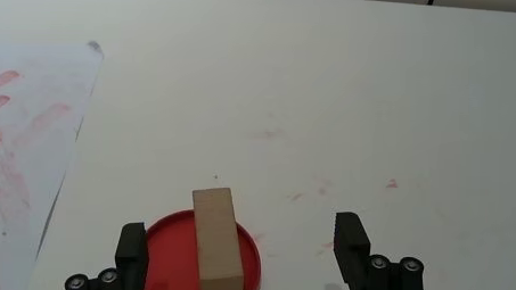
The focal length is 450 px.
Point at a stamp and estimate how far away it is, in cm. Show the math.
Position in the image: (216, 246)
Opposite edges: (199, 251), (238, 247)
Size in pixels = √((238 - 199)² + (251 - 247)²) = 39 px
Real size ≈ 1.7 cm
Distance = focal length · real size / size in pixels = 450 · 1.7 / 39 = 19.6 cm
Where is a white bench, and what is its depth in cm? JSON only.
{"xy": [435, 93], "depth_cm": 34.6}
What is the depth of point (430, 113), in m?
0.331
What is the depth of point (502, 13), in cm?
43.0
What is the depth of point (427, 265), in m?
0.245
